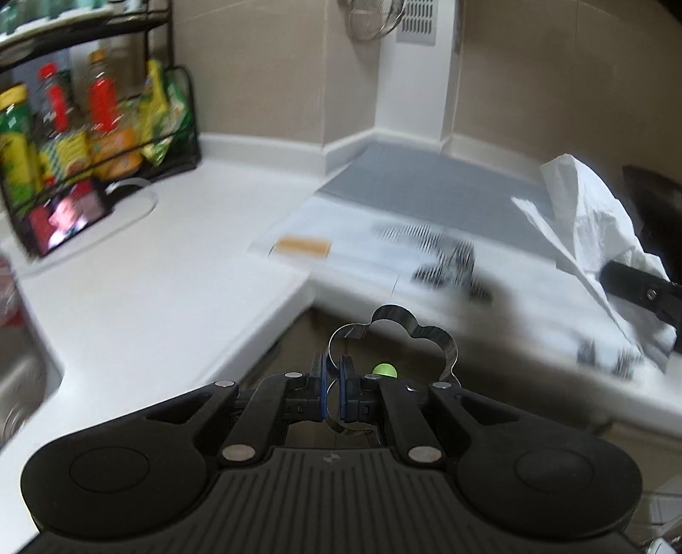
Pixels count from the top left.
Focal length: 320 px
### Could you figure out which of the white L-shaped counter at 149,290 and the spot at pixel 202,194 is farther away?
the spot at pixel 202,194

